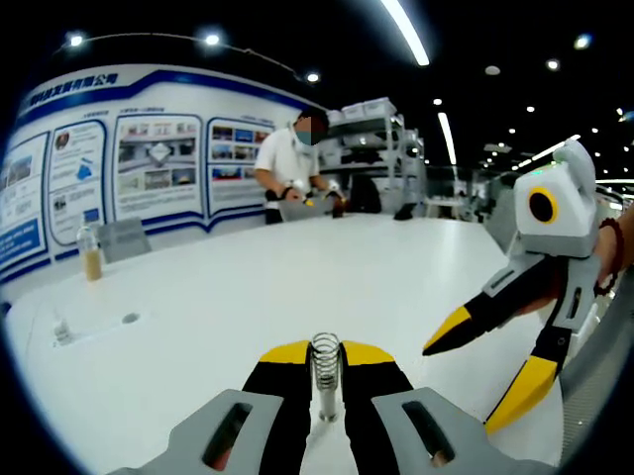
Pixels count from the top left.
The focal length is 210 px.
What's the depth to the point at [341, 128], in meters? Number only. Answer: 2.30
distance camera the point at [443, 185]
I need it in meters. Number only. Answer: 4.78
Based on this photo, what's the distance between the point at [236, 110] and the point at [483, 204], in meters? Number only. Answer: 5.58
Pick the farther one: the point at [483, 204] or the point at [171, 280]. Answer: point at [483, 204]
